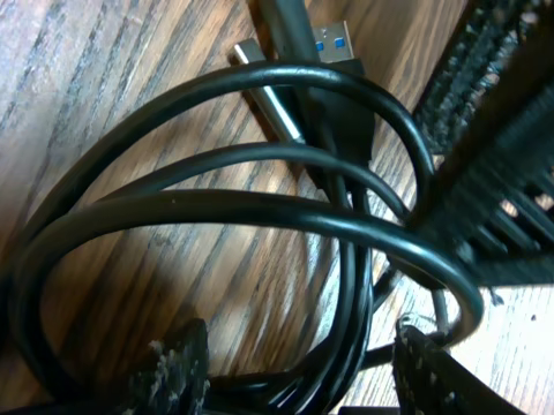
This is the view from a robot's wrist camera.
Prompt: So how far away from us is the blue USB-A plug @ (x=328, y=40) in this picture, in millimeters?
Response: I'd say 106 mm.

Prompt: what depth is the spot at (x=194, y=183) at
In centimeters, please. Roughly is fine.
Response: 10 cm, roughly.

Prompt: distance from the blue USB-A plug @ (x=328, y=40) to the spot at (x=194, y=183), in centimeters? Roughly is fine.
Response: roughly 6 cm

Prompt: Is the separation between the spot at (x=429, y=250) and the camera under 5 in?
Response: yes

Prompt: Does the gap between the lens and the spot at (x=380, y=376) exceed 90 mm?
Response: yes

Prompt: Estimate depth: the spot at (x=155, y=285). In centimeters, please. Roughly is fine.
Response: I'd say 10 cm.

